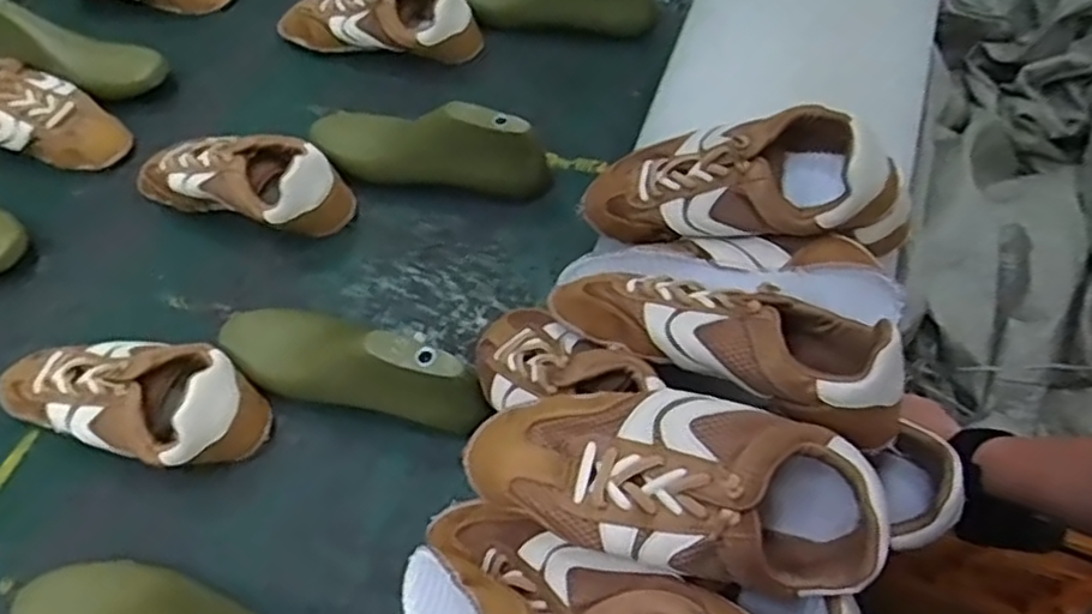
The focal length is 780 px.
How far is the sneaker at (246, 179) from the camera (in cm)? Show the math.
Opposite edges: (143, 164), (357, 207)
Physical size parallel to the image plane ≈ 21.4 cm
Size in pixels = √((357 − 143)² + (207 − 164)²) = 218 px
Depth = focal length × physical size / size in pixels = 780 × 21.4 / 218 = 76.6 cm
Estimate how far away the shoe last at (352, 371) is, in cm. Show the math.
Opposite edges: (217, 336), (482, 394)
Physical size parallel to the image plane ≈ 21.9 cm
Size in pixels = √((482 − 217)² + (394 − 336)²) = 271 px
Depth = focal length × physical size / size in pixels = 780 × 21.9 / 271 = 63.0 cm
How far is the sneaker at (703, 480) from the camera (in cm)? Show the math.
Opposite edges: (473, 433), (890, 536)
Physical size parallel to the image plane ≈ 25.4 cm
Size in pixels = √((890 − 473)² + (536 − 433)²) = 430 px
Depth = focal length × physical size / size in pixels = 780 × 25.4 / 430 = 46.1 cm
